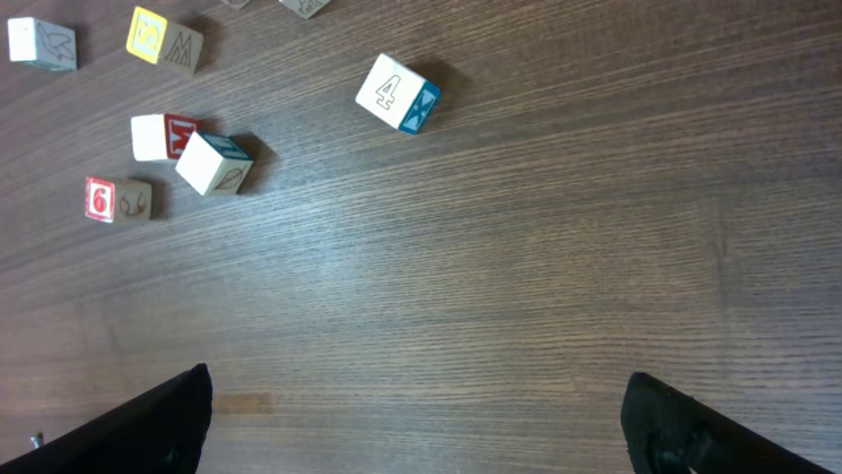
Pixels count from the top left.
In this frame rotated by 180 degrees, is the cube at x=215, y=163 to the left or right of the block at x=399, y=96? Right.
If the cube at x=215, y=163 were pushed straight toward the block at x=399, y=96, which way would it move from the camera's view, left or right? Right.
